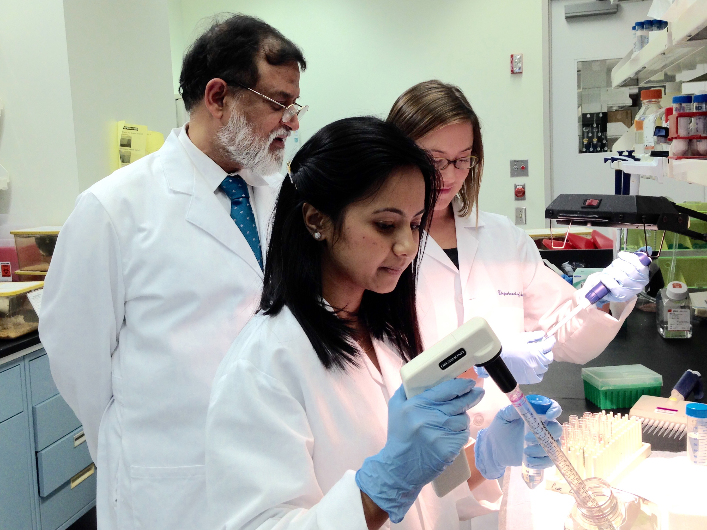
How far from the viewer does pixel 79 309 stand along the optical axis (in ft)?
5.18

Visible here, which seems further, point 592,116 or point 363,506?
point 592,116

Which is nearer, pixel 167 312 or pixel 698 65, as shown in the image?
pixel 167 312

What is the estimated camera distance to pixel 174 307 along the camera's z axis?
158 centimetres

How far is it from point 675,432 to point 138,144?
111 inches

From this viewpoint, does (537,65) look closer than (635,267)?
No

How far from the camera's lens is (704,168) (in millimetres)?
1424

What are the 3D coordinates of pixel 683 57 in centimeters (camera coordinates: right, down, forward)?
(105, -66, 196)

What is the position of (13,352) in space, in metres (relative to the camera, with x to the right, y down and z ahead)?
(-1.32, 0.34, 2.46)

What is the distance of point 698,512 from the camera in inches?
41.9

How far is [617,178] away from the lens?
321 centimetres

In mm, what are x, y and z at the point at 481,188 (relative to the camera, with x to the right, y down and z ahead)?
(953, -565, 4613)

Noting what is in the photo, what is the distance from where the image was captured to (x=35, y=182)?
3030mm

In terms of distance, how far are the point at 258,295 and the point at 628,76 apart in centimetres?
173

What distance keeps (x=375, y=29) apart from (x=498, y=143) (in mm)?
1257

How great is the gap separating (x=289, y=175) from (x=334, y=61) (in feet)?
12.7

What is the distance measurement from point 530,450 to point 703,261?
7.02 ft

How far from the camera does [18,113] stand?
300 centimetres

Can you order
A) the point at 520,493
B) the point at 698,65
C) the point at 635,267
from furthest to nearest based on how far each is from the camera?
the point at 698,65 > the point at 635,267 > the point at 520,493

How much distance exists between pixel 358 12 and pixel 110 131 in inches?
90.8

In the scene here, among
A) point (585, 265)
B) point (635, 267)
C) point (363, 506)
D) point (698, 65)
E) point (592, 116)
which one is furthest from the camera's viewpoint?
point (592, 116)

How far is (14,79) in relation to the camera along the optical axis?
117 inches

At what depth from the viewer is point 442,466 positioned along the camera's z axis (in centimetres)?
93
